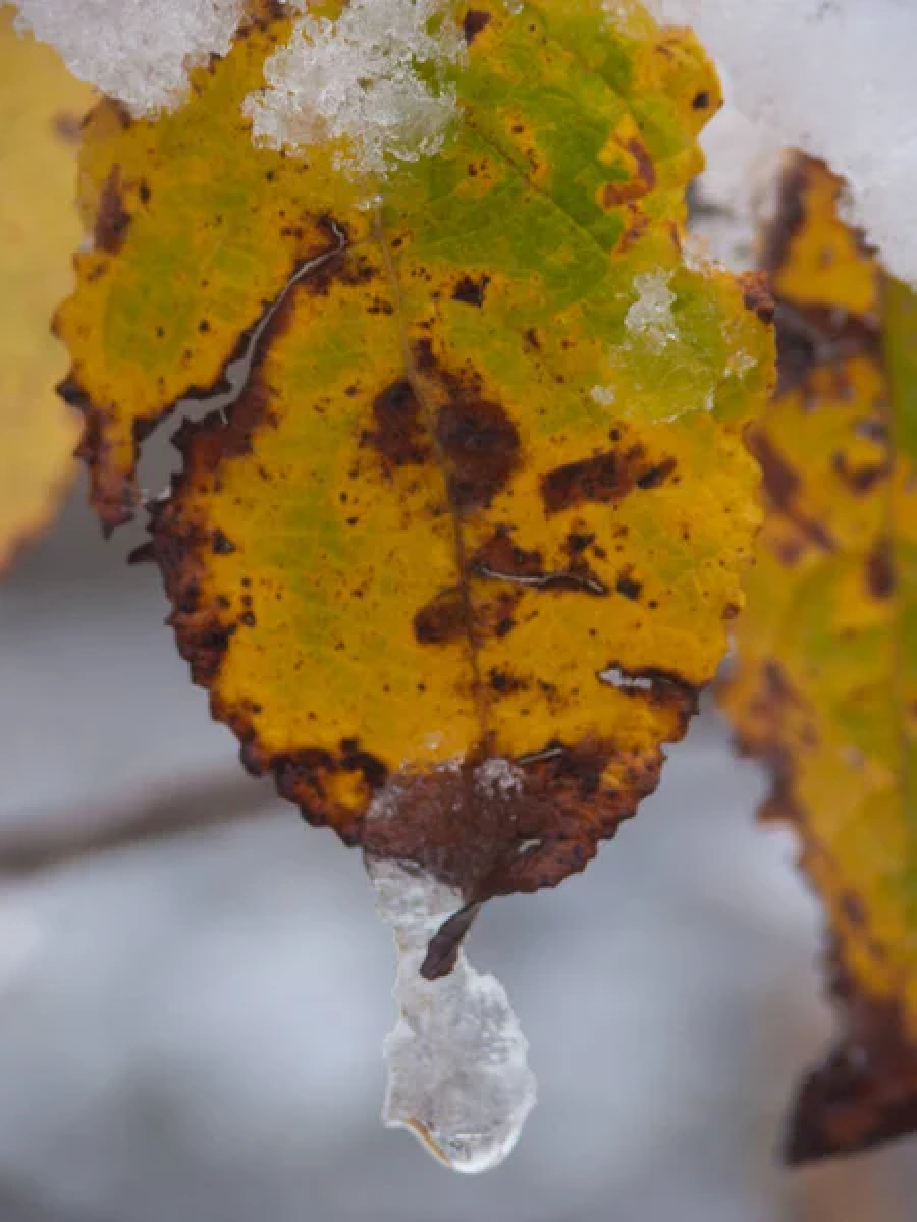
1. The ice crystal at pixel (449, 1017), length end to end? Tell me briefly.
About 2.5 cm, I think.
2. Estimate how far from the lens the ice crystal at pixel (449, 1017) is. Tell me briefly.
It's about 11.1 cm away.
